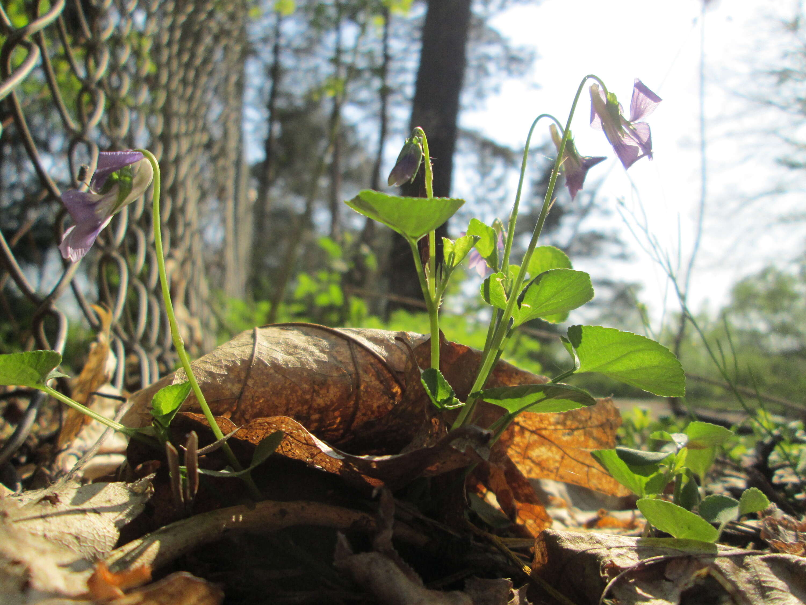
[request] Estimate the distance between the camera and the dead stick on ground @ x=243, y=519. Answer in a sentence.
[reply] Along the camera's viewing axis, the dead stick on ground @ x=243, y=519 is 17.1 centimetres out.
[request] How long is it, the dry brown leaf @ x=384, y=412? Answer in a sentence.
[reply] The maximum extent of the dry brown leaf @ x=384, y=412 is roughly 15.6 centimetres.
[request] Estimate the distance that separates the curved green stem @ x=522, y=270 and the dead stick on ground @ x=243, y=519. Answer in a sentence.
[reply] The Euclidean distance from the curved green stem @ x=522, y=270 to the dead stick on ground @ x=243, y=519 measures 10.1 centimetres.
